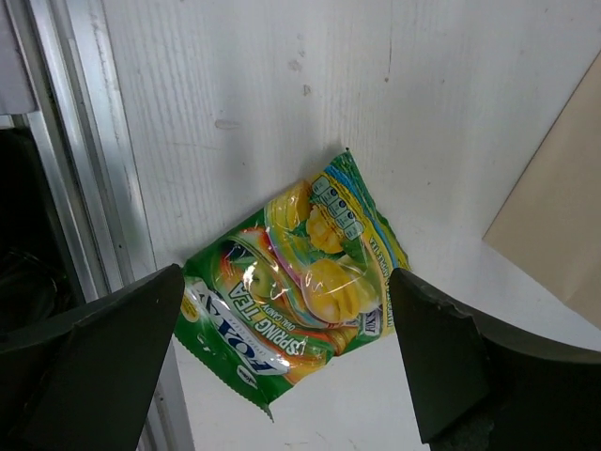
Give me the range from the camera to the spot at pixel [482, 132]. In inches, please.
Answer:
9.3 inches
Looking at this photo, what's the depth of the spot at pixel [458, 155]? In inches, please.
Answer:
9.5 inches
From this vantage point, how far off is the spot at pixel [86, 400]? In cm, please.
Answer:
8.0 centimetres
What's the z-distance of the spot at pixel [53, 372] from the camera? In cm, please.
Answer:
6.9 centimetres
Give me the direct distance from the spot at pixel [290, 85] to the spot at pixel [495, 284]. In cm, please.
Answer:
21.4 centimetres
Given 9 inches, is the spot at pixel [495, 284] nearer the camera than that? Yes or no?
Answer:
no
